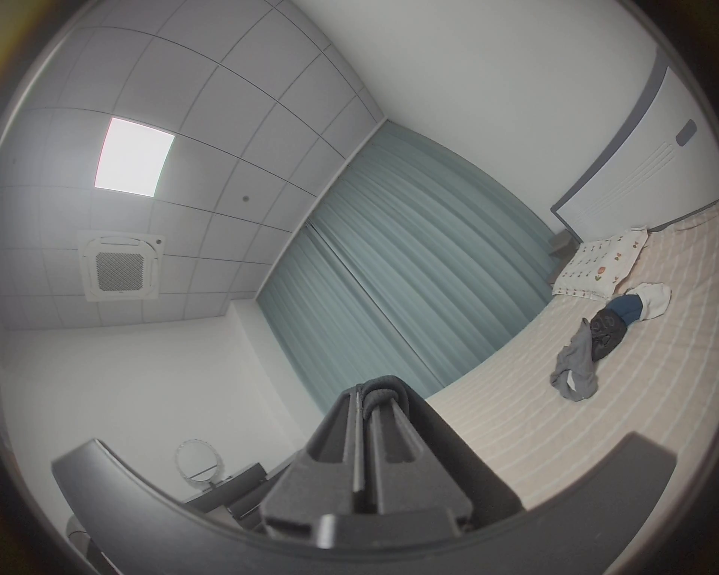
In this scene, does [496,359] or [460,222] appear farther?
[460,222]

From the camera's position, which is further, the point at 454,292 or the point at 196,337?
the point at 196,337

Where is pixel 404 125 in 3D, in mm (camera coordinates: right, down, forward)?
(536, -1869, 1807)

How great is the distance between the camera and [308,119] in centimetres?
148.4

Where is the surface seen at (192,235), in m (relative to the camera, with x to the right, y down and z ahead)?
(-1.737, -0.543, 1.608)

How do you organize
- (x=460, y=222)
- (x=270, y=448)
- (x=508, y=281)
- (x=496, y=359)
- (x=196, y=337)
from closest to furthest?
(x=496, y=359) < (x=508, y=281) < (x=460, y=222) < (x=270, y=448) < (x=196, y=337)

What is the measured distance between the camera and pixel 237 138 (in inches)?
48.70

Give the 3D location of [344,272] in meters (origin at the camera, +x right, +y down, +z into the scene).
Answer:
(-0.164, -0.175, 2.231)

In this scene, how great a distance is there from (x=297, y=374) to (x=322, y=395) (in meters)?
0.482

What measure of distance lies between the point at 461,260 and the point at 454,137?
3.692ft

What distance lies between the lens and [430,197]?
175.0cm

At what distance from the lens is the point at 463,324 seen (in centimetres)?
161.2

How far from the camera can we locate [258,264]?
260.8 centimetres

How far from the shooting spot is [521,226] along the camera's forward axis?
4.453 feet

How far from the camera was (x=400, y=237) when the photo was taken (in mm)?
1904

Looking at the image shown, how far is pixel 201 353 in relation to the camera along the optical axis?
2180 millimetres

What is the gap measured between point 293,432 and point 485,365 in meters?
2.353

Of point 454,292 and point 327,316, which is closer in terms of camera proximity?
point 454,292

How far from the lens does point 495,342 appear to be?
1.465 m

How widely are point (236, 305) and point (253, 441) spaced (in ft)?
6.444

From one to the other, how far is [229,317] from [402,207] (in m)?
2.986

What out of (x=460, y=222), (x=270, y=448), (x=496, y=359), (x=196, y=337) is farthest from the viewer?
(x=196, y=337)

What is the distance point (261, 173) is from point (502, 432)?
2547 mm
